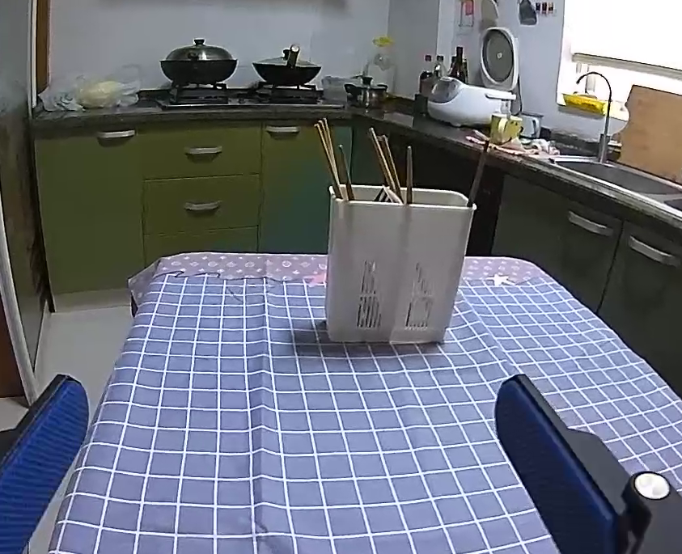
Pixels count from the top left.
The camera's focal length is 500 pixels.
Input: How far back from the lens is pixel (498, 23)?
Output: ~1.88 m
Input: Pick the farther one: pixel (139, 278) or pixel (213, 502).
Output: pixel (139, 278)
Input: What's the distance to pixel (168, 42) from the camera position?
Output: ~2.04 m
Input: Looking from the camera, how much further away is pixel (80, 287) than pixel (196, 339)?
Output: ~1.31 m
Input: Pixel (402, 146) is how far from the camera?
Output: ~1.73 m
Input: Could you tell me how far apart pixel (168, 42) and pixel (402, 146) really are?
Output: ~1.23 m
